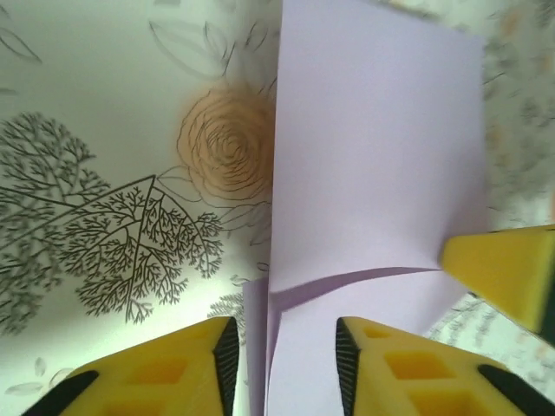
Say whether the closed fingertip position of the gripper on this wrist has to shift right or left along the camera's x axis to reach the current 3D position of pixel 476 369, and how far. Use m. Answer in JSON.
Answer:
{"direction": "right", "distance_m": 0.035}

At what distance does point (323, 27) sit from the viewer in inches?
5.17

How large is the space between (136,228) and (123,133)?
30mm

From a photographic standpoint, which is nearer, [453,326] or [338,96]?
[338,96]

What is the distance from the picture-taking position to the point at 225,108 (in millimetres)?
116

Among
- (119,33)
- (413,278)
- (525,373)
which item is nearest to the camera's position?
(119,33)

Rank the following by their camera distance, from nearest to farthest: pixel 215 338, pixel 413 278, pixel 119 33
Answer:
pixel 215 338, pixel 119 33, pixel 413 278

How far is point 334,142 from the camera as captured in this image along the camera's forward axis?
13.9 centimetres

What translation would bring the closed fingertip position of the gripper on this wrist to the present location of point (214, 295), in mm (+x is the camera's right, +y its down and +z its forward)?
(-26, -3, 29)

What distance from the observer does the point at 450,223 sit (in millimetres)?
183

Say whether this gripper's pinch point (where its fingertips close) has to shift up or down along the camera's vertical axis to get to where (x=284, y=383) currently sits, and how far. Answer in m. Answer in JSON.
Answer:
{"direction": "down", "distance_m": 0.040}

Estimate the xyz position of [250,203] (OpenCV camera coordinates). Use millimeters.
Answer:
(-11, -2, 125)

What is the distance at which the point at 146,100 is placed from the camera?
10.4 centimetres

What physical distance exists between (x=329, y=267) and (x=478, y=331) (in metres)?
0.135

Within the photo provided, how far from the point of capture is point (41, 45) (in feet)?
0.294

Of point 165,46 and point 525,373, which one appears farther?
point 525,373

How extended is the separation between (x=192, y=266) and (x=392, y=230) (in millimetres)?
95

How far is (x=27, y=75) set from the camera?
0.292ft

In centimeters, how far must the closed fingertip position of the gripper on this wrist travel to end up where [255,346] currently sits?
4.6

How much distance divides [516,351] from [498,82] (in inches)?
7.37

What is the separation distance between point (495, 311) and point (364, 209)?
0.142 metres

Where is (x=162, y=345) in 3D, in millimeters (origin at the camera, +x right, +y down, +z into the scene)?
(-26, 30, 74)

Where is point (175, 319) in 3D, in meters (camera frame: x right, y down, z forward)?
(-0.036, 0.038, 0.116)

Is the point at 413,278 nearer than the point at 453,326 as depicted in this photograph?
Yes

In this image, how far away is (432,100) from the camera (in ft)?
0.543

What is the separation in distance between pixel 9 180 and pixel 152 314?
57 mm

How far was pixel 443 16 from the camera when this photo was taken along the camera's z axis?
16.3cm
